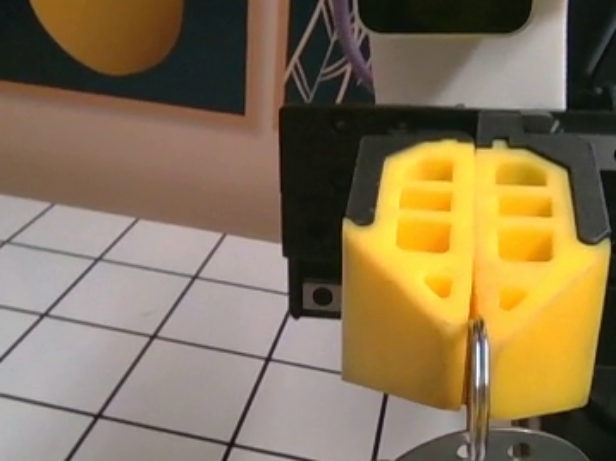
<question>depth from camera for the spot at (207, 35)</question>
<answer>72.4 centimetres.</answer>
<question>How far is the spot at (549, 104) located from the spot at (443, 178)?</question>
<answer>4.9 centimetres.</answer>
<question>Where along the depth axis is the spot at (606, 315), counting from the camera?</question>
<answer>17.3 centimetres.</answer>
<question>I'm trying to tell which is farther from the camera, the spot at (377, 281) or the spot at (181, 310).</question>
<answer>The spot at (181, 310).</answer>
<question>Check if the spot at (546, 284) is closer to camera than the spot at (549, 104).</question>
<answer>Yes.</answer>
<question>Judge whether the spot at (443, 178) lies more than 10 centimetres away from the camera.</question>
<answer>Yes.</answer>
